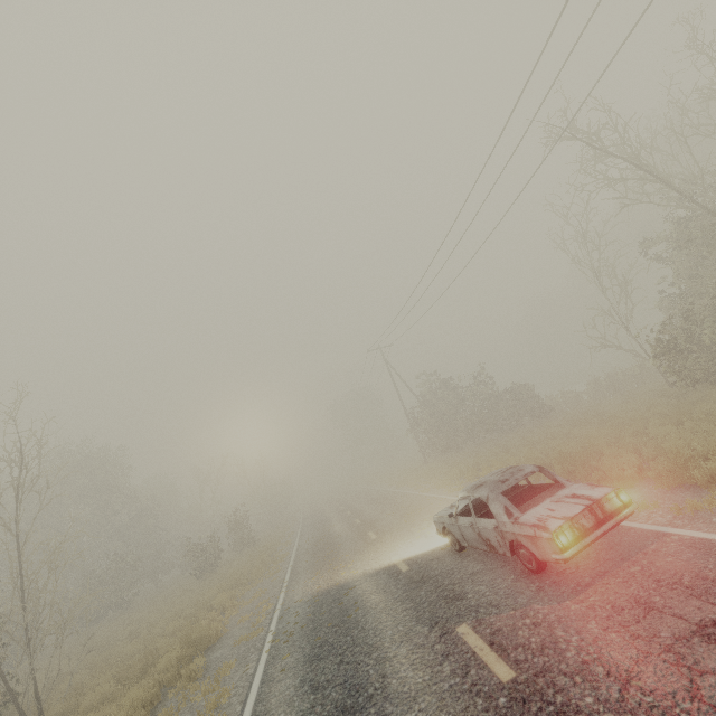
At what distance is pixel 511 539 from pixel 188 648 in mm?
10161

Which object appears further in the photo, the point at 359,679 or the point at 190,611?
the point at 190,611

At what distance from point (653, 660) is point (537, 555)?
217 centimetres

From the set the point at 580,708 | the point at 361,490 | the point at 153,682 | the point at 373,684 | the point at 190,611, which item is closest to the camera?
the point at 580,708

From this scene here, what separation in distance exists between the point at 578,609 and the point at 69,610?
15487 millimetres

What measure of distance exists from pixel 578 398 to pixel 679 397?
403 inches

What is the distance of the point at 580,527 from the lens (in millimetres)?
5328

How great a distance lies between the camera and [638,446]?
33.9 ft

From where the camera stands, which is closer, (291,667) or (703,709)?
(703,709)

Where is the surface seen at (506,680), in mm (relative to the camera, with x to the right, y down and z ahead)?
(1663, 3620, 4016)

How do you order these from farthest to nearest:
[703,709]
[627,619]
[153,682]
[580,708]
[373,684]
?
[153,682] > [373,684] > [627,619] > [580,708] > [703,709]

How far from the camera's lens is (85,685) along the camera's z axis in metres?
10.8

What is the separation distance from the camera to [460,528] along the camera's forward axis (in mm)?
7750

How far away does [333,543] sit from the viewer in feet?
52.6

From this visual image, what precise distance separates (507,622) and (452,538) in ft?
11.0

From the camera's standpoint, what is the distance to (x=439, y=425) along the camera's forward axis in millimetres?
30172

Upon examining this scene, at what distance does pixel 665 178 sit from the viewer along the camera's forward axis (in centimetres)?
1227

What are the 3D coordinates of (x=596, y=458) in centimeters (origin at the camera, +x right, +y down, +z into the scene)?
(713, 299, 1069)

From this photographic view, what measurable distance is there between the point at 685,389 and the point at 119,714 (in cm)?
1976

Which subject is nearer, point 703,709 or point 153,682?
point 703,709

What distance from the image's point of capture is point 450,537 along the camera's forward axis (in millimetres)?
8422
